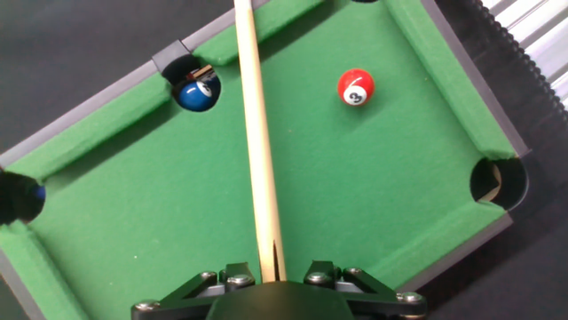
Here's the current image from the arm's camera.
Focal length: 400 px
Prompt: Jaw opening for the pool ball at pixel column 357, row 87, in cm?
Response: That'd be about 2.4 centimetres.

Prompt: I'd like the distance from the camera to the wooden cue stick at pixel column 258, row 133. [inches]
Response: About 10.3 inches.

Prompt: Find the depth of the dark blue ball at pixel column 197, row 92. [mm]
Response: Maybe 289 millimetres.

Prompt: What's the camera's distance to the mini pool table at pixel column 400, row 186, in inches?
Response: Estimated at 11.4 inches.

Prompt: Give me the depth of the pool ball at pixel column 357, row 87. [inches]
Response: I'd estimate 10.5 inches.

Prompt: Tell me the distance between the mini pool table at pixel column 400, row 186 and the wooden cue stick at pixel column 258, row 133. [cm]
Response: Best guess: 11.1 centimetres.

